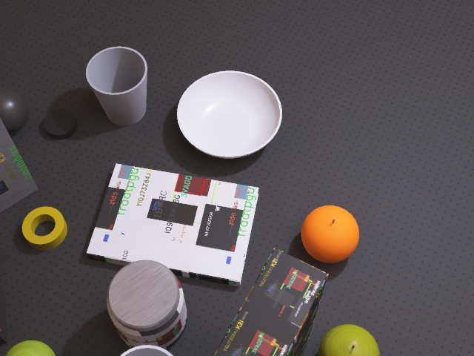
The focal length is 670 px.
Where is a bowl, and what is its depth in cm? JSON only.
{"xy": [229, 114], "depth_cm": 98.6}
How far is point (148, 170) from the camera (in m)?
0.921
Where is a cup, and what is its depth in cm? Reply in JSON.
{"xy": [119, 78], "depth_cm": 97.9}
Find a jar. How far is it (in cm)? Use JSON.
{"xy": [147, 305], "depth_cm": 74.5}
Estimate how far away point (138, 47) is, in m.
1.055
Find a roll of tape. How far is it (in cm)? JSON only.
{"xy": [39, 218], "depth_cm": 89.2}
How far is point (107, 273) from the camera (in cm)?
86.6
